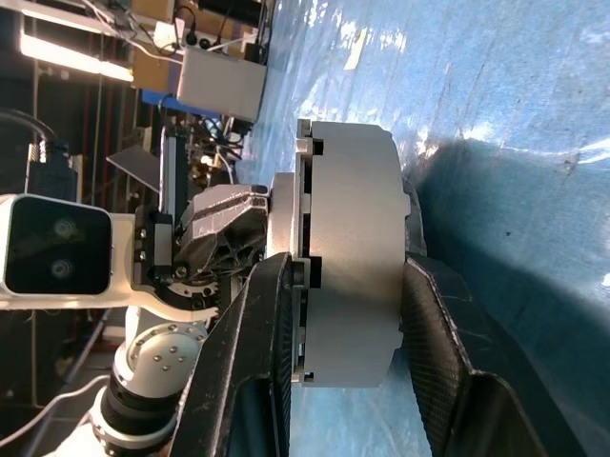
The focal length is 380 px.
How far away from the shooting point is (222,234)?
13.4 cm

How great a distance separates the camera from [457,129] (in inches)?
4.90

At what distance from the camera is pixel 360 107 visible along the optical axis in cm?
21.4

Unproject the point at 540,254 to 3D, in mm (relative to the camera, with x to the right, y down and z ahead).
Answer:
(56, 6, 88)

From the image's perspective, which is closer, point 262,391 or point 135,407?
point 262,391

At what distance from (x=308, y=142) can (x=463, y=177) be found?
5.2 centimetres

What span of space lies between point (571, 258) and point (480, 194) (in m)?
0.03

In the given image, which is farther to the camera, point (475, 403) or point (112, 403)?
point (112, 403)

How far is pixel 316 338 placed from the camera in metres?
0.09

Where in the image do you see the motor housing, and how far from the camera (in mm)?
(353,253), 91 mm

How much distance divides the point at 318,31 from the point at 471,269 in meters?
0.30

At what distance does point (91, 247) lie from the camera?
0.560ft

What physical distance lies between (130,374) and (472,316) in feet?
0.84

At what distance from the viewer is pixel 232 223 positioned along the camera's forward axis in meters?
0.13

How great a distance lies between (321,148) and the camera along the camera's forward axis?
0.11m

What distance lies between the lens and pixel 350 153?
0.10 m

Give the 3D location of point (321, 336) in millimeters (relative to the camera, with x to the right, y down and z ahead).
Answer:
(5, 27, 94)

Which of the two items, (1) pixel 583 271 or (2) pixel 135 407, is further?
(2) pixel 135 407
